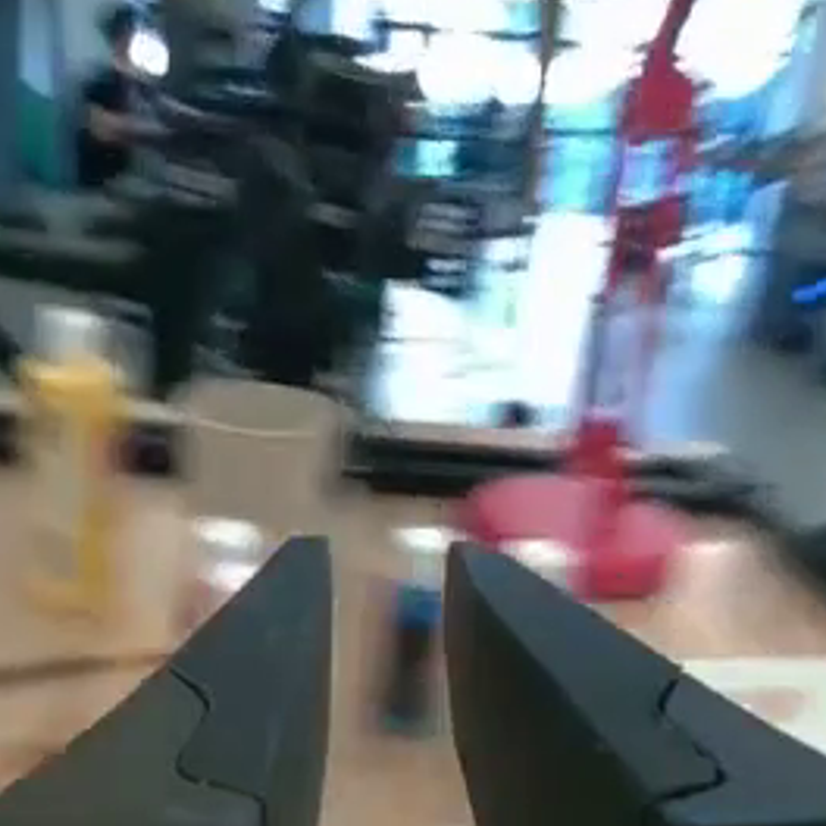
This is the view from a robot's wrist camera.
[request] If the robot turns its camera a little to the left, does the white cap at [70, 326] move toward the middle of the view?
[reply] yes
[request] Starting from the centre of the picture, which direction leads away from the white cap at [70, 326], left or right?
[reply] right
